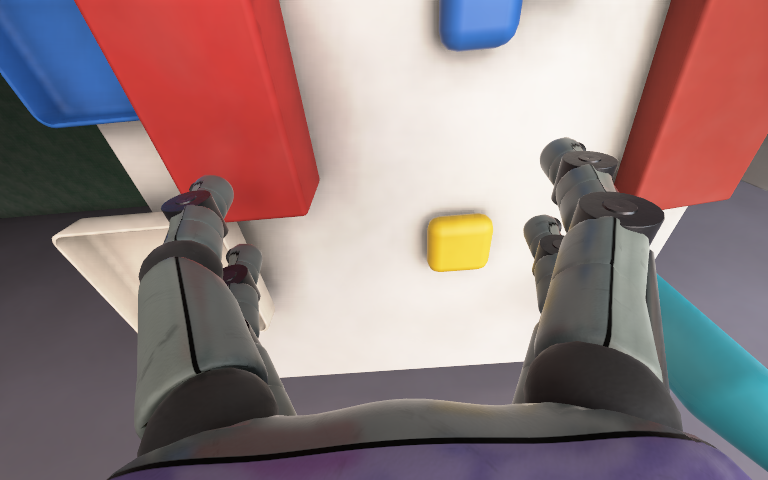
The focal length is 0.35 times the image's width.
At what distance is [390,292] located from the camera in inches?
13.07

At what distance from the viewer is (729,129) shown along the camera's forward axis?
20.4 centimetres

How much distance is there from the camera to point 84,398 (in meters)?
0.508

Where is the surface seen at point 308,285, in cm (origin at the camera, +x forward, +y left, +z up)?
(32.2, 8.4, -5.1)

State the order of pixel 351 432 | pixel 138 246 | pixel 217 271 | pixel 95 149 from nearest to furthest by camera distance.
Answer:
pixel 351 432, pixel 217 271, pixel 138 246, pixel 95 149

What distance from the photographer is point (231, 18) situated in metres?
0.135

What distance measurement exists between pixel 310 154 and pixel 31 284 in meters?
1.080

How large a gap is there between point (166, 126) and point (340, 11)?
0.126 metres

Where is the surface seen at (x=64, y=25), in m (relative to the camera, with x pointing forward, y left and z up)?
(0.180, 0.200, 0.134)

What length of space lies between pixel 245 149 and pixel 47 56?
0.508 ft

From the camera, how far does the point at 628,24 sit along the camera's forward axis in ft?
0.621

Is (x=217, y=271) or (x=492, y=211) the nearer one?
(x=217, y=271)

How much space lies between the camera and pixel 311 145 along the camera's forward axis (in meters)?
0.225

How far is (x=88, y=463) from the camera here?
426mm

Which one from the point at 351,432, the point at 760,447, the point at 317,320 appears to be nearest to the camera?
the point at 351,432

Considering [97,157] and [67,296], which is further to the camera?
[97,157]

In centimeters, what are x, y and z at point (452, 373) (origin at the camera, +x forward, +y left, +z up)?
(49.1, -11.7, -22.8)

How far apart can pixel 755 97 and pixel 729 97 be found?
0.70 inches

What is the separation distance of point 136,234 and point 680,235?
107.8 centimetres

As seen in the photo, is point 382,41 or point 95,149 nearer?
point 382,41

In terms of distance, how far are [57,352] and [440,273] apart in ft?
2.652

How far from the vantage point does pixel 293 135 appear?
182mm

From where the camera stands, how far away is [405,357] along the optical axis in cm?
41.1
